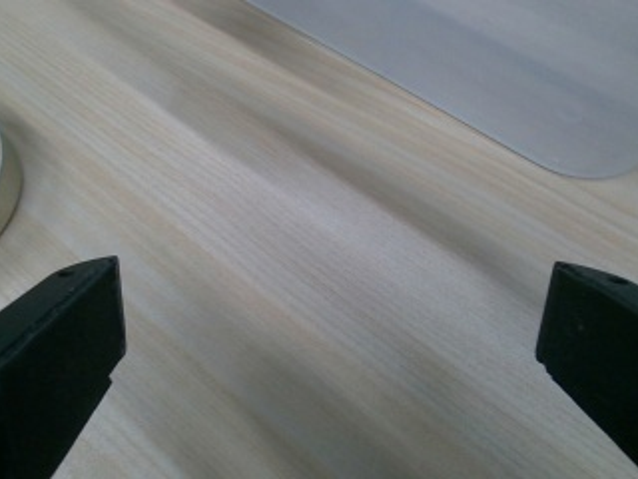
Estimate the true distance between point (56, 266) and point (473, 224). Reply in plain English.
~13.7 cm

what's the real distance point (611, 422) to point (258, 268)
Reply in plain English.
About 9.4 cm.

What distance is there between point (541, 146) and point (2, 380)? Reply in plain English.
It's about 16.9 cm.

